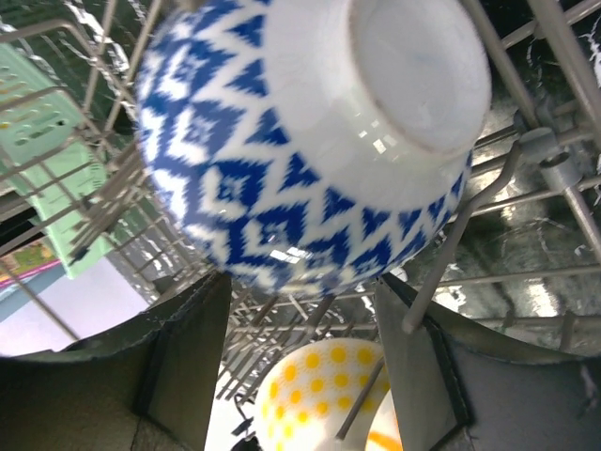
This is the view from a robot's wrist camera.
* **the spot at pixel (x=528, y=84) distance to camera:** 15 centimeters
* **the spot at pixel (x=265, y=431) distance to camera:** 21 centimeters
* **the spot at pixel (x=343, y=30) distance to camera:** 8 centimeters
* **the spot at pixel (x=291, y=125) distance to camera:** 8 centimeters
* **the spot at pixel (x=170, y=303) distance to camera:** 10 centimeters
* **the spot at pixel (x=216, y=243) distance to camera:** 10 centimeters
